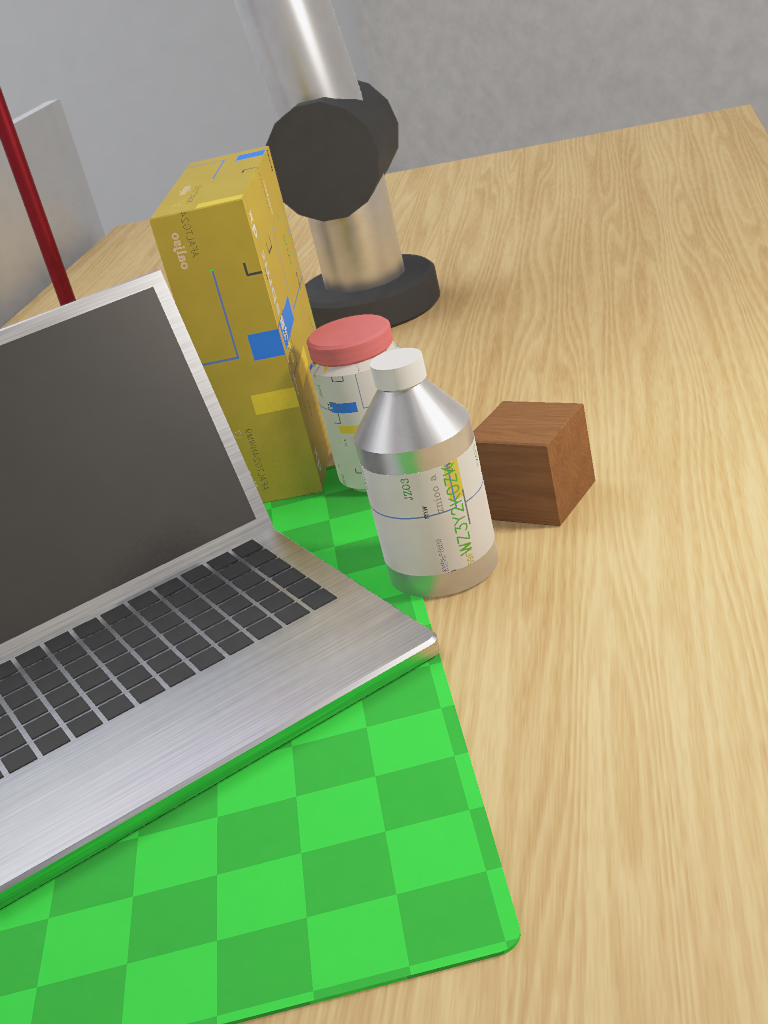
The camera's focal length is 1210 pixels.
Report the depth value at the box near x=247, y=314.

809 mm or so.

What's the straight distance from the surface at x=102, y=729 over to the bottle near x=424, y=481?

Around 221 mm, point to point.

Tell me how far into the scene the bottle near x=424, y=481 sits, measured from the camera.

Approximately 680 mm.

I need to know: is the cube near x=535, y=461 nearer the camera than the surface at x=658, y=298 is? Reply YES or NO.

YES

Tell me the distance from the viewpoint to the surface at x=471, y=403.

The depth is 957 mm.

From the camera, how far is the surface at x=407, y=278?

Its depth is about 1160 mm.

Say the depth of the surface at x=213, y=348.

About 821 mm from the camera.

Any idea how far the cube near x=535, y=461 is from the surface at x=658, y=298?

Somewhere around 389 mm.

